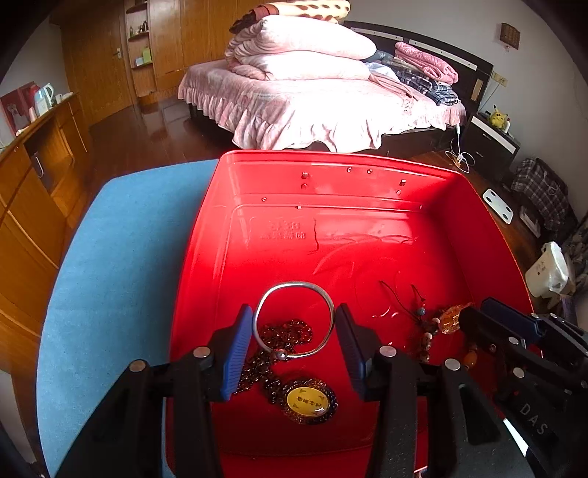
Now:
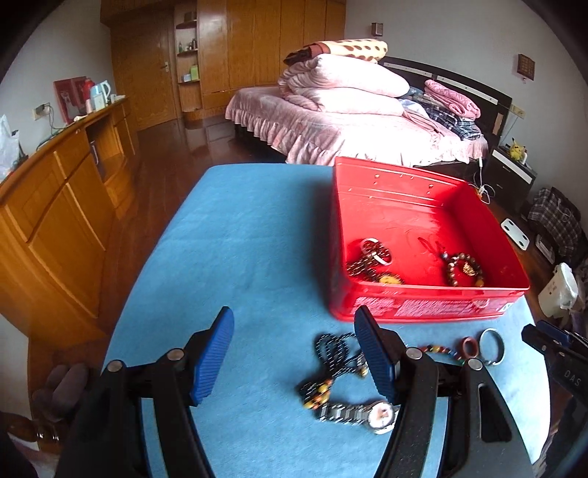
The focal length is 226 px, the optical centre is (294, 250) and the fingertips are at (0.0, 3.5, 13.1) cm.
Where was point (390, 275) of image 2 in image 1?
[308, 384]
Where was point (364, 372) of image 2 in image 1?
out of view
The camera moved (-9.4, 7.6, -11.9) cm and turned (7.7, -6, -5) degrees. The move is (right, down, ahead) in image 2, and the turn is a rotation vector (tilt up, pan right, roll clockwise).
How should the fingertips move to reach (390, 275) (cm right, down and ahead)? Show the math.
In image 1: (308, 384)
Lens distortion: large, but it mostly cancels out here
With the camera's turn undone = (308, 384) rotated by (-7.7, 6, 5) degrees = (320, 432)
Shift in y = 432 - 275 = 157 px
Pixels from centre = 432 - 250 = 182 px
Depth = (focal length * move down - pixels from centre * move ahead) / shift = (226 * 7.6 - 182 * (-11.9)) / 157 = (1717.6 - (-2165.8)) / 157 = 3883.4 / 157 = 24.7 cm
Right of the camera ≈ 11.3 cm
Down from the camera ≈ 3.0 cm
From the fingertips = (right, down, depth) - fingertips = (11.3, 3.0, 24.7) - (0.0, 3.5, 13.1) = (11.3, -0.5, 11.6) cm
Between the fingers? no
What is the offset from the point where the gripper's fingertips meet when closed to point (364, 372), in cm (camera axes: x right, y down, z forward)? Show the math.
In image 1: out of view, so can't triangulate
Estimated depth ≈ 17.1 cm
Right of the camera ≈ 6.2 cm
Down from the camera ≈ 10.7 cm
From the fingertips = (right, down, depth) - fingertips = (6.2, 10.7, 17.1) - (0.0, 3.5, 13.1) = (6.2, 7.2, 4.0) cm
Between the fingers? no
